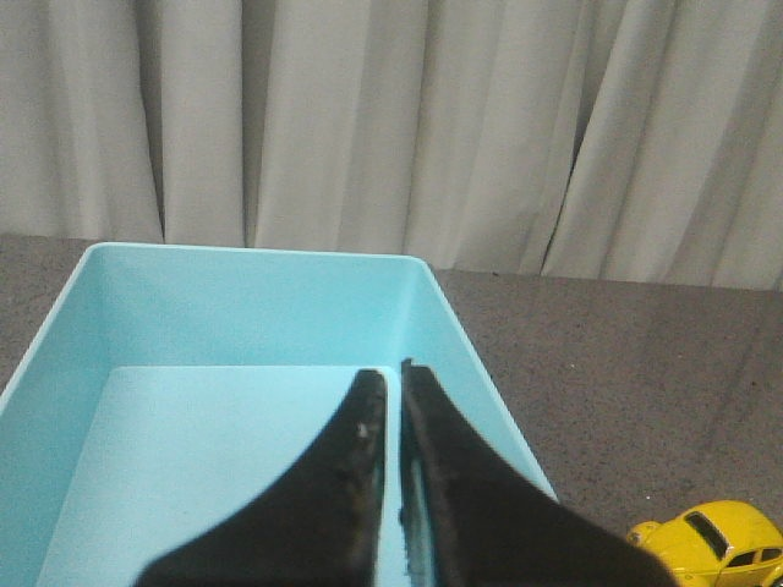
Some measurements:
**Does the end effector have to travel left to line up with the box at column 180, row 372?**
yes

**How far forward must the end effector still travel before its fingertips draw even with the box? Reply in plain English.**
The gripper's remaining advance to be level with the box is 29.6cm.

